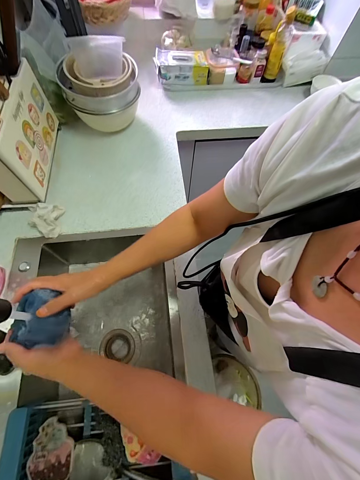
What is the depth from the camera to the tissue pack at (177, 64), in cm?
95.6
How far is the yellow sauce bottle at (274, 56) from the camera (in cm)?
92.2
